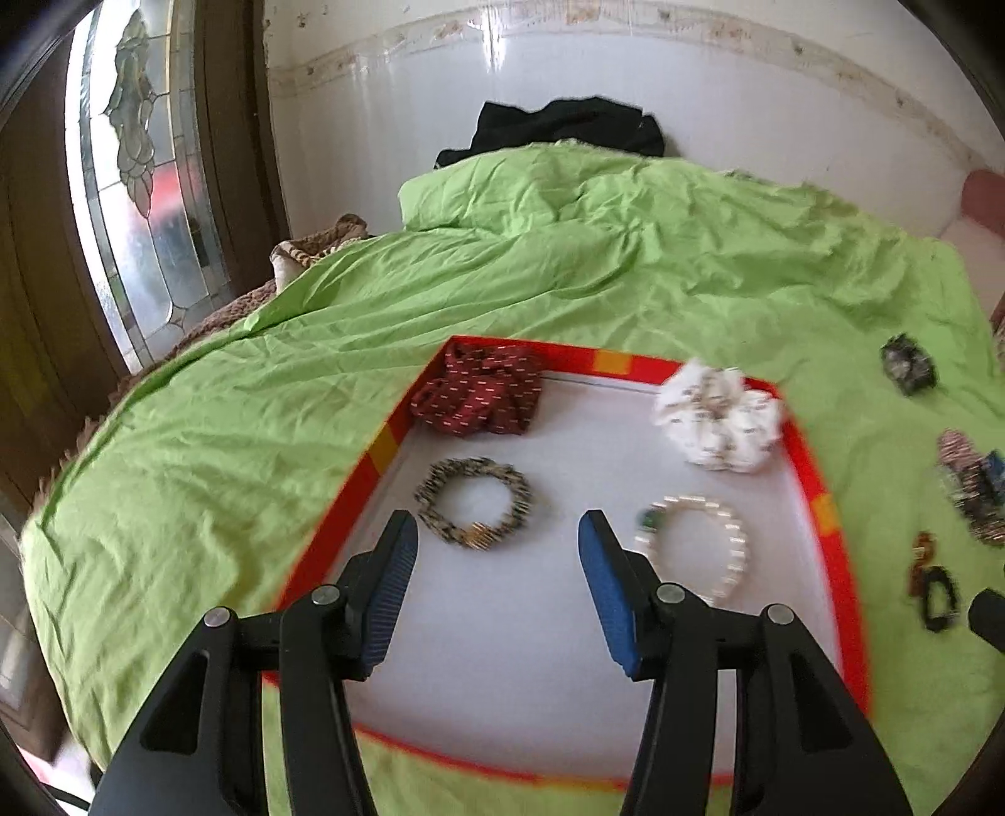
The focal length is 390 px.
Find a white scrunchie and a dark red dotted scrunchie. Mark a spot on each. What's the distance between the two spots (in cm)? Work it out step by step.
White scrunchie: at (723, 426), depth ≈ 20.9 cm
Dark red dotted scrunchie: at (490, 389), depth ≈ 23.0 cm
Gap in the image plane ≈ 14.5 cm
Depth gap = 23.0 - 20.9 = 2.1 cm
Distance = √(gap in the image plane² + depth gap²) = √(14.5² + 2.1²) = 14.7 cm
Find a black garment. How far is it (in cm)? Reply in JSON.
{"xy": [595, 120], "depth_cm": 50.9}
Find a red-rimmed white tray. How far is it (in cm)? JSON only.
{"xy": [497, 675], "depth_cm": 13.3}
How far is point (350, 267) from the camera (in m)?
0.450
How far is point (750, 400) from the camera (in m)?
0.218
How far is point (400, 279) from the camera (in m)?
0.438
